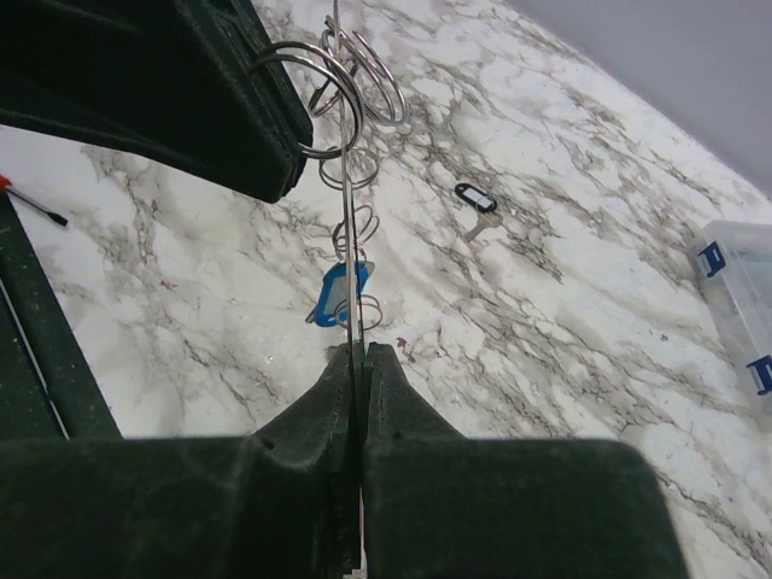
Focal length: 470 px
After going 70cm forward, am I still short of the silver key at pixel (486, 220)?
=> no
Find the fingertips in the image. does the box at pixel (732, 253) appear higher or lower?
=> higher
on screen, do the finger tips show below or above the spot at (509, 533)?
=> above
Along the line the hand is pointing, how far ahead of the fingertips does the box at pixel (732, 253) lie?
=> 22.8cm
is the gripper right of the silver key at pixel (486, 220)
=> no
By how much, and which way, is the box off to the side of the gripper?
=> right: 32.9cm
